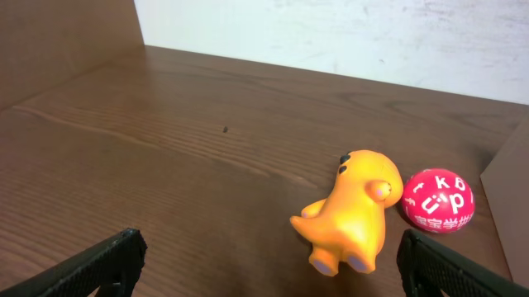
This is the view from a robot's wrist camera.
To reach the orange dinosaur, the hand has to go right.
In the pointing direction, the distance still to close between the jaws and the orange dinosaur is 9.2 centimeters.
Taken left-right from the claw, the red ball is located 15.8 centimeters to the right.
